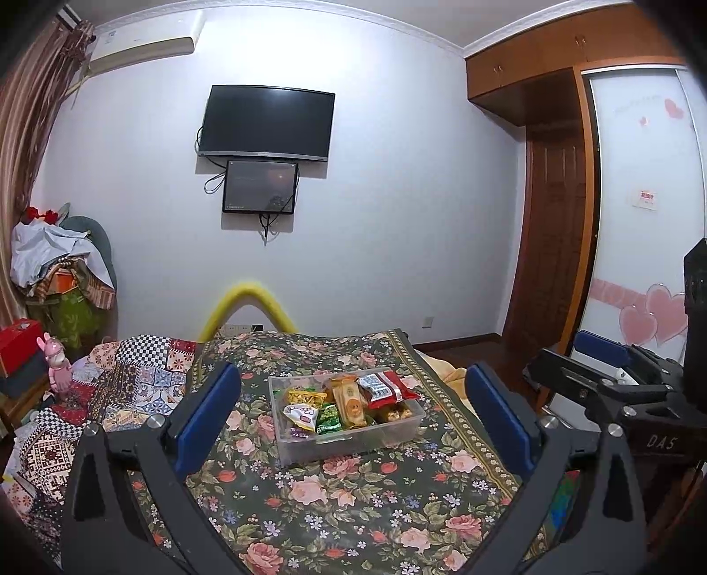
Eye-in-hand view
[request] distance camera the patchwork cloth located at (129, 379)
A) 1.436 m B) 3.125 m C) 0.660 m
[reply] C)
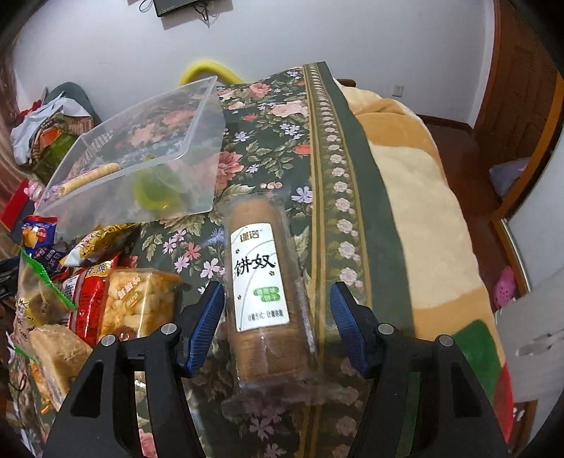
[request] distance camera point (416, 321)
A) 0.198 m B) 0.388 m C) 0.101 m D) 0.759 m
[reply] C)
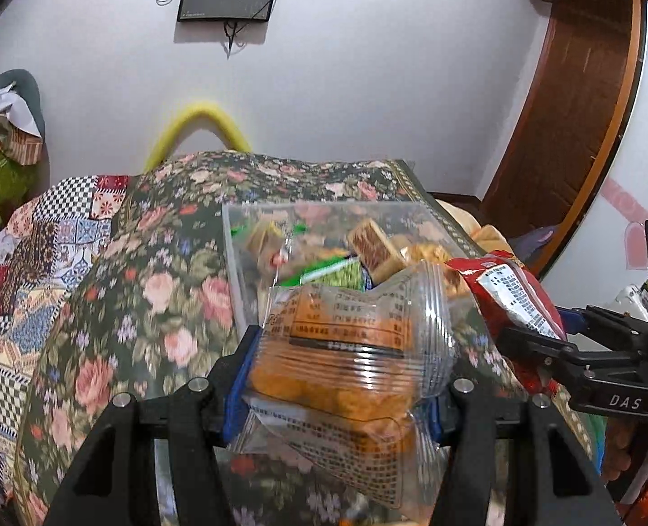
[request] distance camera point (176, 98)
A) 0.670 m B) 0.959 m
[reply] B)
